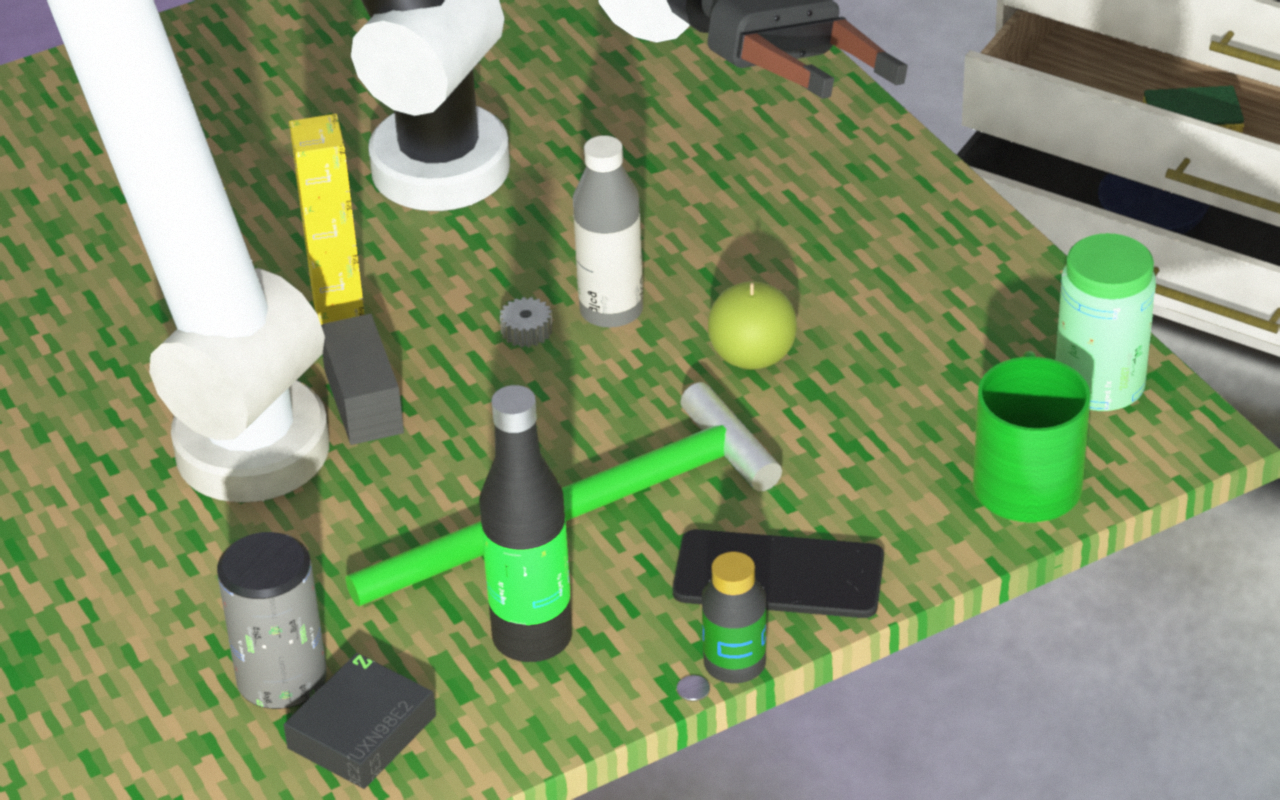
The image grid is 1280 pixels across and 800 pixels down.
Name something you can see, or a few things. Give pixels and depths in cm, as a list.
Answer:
- jar [1107,317]: 235.6 cm
- bottle [734,620]: 217.9 cm

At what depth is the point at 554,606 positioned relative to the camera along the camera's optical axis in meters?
2.22

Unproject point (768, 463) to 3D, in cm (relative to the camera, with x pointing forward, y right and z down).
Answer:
(235.7, 9.9, 4.9)

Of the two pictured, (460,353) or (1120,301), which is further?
(460,353)

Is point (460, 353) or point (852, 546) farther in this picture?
point (460, 353)

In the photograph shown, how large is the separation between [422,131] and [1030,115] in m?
0.98

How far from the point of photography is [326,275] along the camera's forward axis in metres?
2.49

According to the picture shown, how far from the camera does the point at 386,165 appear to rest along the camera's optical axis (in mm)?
2640

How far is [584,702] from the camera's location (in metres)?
2.21

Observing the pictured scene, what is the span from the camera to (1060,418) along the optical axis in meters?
2.36

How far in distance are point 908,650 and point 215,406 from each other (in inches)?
41.24

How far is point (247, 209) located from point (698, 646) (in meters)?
0.66

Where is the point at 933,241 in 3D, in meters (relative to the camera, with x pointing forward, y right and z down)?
(2.594, 0.248, -0.134)

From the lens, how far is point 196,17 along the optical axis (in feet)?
9.44

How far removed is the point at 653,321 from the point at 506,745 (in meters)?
0.47

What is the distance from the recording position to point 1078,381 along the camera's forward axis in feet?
7.61

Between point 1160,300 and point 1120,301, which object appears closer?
point 1120,301

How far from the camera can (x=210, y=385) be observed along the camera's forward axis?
7.581 feet
